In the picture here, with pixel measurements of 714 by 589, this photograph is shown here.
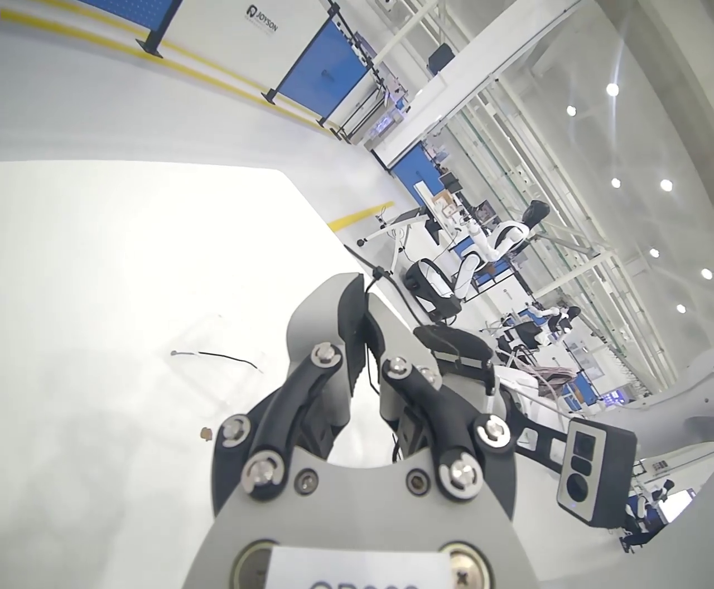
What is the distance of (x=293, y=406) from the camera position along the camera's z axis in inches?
2.86

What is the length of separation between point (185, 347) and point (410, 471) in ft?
1.023

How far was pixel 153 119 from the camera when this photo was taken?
1.396m

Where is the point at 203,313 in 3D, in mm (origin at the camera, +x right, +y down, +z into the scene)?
(-201, 24, 331)

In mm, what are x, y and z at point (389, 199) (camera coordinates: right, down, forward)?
(452, -1609, 4502)

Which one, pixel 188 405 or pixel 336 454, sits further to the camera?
pixel 336 454

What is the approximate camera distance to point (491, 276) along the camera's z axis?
4.153 metres

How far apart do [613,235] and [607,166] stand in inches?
51.19

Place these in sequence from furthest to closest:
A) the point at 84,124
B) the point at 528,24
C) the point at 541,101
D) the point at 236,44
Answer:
the point at 541,101
the point at 528,24
the point at 236,44
the point at 84,124

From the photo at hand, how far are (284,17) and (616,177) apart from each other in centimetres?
526.6

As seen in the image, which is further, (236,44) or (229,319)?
(236,44)

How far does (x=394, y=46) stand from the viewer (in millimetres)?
4062

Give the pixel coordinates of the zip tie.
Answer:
(379,273)

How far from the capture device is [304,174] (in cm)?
261.1

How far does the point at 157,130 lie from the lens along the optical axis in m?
1.382

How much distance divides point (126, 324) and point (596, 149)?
6.047 m

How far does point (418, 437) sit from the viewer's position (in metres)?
0.076

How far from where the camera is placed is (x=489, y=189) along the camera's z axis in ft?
17.737
